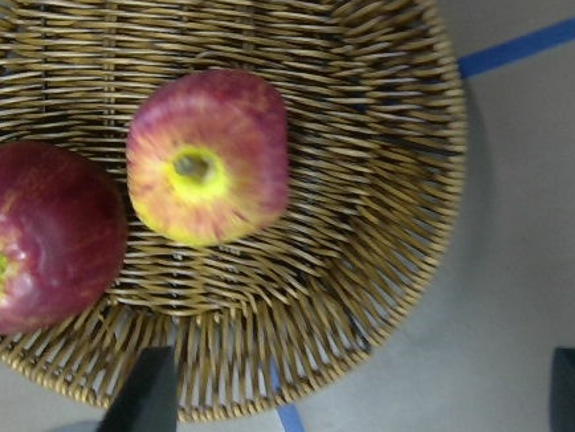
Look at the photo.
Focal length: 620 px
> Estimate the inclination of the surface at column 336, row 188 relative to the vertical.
85°
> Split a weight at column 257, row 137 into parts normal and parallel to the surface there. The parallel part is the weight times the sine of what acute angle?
32°
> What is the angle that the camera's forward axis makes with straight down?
19°
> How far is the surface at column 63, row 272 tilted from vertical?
39°
